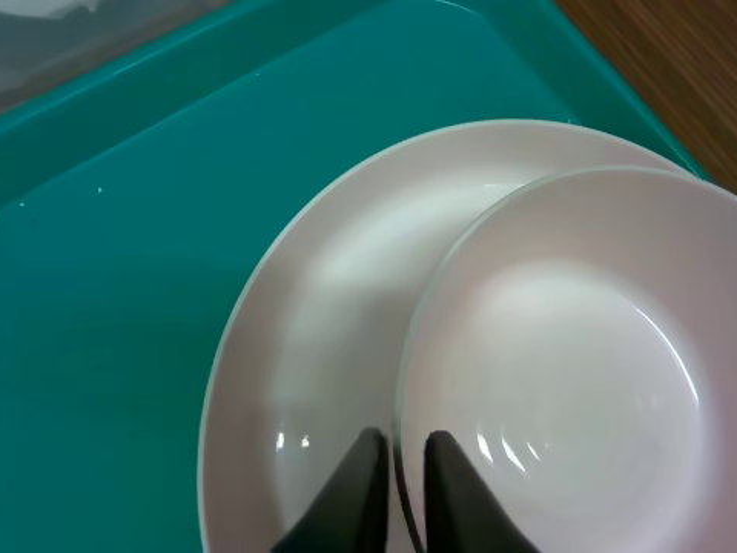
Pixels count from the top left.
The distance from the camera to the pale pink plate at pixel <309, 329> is 142 millimetres.
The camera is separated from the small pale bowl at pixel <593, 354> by 133 millimetres.
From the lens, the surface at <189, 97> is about 169 millimetres away.
